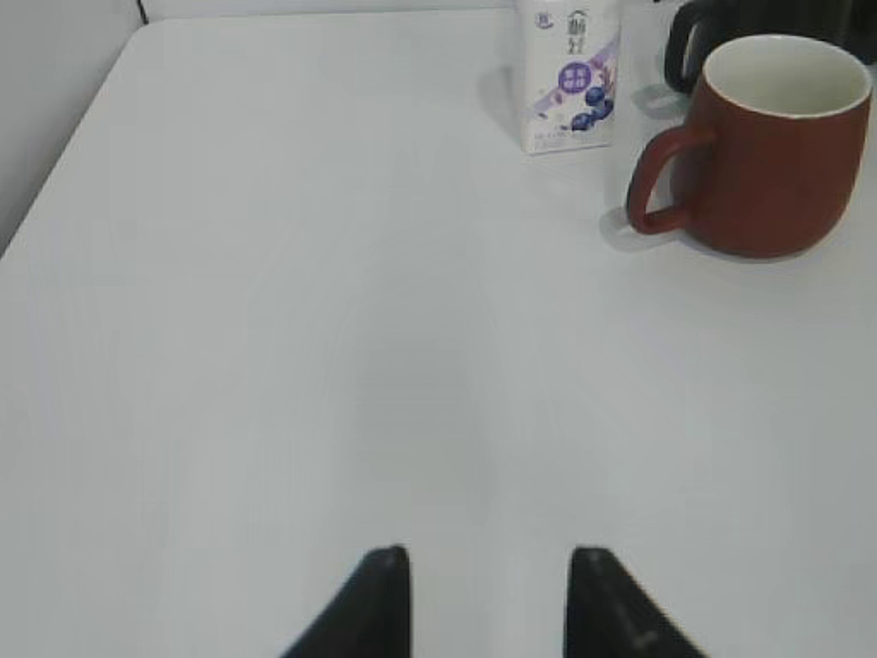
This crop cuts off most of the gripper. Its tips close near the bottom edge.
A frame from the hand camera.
<question>How far ahead along the tool axis is the handle at (680, 137) from the TCP? A rough figure will do.</question>
<answer>Around 318 mm</answer>
<question>How far left or right should I steer the arm to line up with the handle at (680, 137)? A rough figure will do.</question>
<answer>97 mm right</answer>
<question>up or down in the picture so the gripper points at the handle at (680, 137)</question>
<answer>Up</answer>
